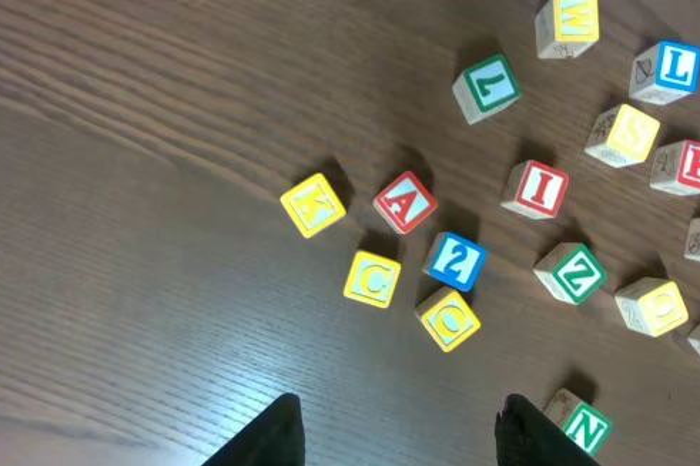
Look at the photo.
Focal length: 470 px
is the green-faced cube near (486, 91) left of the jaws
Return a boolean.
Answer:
false
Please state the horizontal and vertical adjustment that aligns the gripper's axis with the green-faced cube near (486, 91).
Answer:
5.7 cm right, 3.7 cm up
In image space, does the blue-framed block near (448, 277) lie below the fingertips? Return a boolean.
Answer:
false
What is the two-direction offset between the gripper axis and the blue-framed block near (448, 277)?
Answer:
3.3 cm right, 6.9 cm down
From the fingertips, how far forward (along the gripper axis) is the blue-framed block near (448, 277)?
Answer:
approx. 18.8 cm
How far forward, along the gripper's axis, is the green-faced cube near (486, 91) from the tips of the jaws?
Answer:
approx. 23.8 cm
